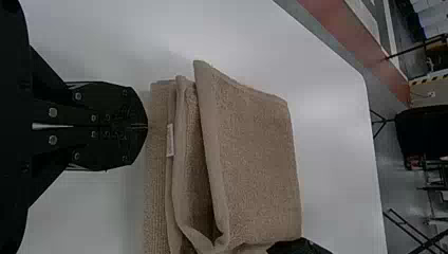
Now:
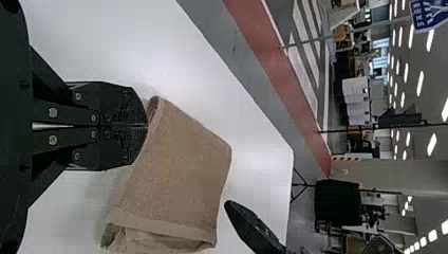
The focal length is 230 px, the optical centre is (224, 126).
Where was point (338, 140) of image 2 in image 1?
[414, 60]
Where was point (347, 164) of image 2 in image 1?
[432, 86]
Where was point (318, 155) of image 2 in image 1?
[392, 84]
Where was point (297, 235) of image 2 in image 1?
[385, 177]
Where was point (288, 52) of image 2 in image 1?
out of view
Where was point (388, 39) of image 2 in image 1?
out of view
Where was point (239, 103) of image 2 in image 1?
[272, 23]
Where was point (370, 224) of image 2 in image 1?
out of view
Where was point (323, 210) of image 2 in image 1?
[412, 144]
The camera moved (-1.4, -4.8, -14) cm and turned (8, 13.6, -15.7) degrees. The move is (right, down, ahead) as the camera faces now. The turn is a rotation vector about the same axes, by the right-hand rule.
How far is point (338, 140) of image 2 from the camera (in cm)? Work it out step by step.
Match in image 1: (414, 60)
Lens distortion: small
Without the rotation = (414, 60) rotated by (-8, -13.6, 15.7) degrees = (339, 139)
Shift in x = 339 - 338 = 1 px, too small to triangulate
Depth ≈ 704.2 cm
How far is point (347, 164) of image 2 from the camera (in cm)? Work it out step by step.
Match in image 1: (432, 86)
Lens distortion: small
Without the rotation = (432, 86) rotated by (-8, -13.6, 15.7) degrees = (348, 164)
Shift in x = 348 - 347 = 1 px, too small to triangulate
Depth ≈ 575.7 cm
